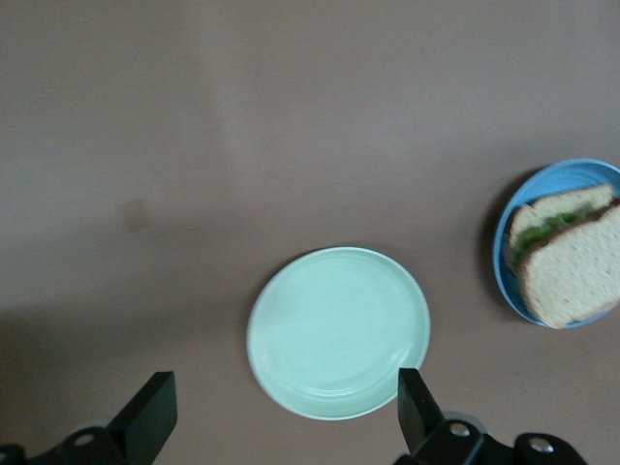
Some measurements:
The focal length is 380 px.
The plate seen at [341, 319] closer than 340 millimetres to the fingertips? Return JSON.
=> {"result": true}
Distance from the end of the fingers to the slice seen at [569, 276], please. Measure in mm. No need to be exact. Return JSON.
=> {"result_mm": 373}
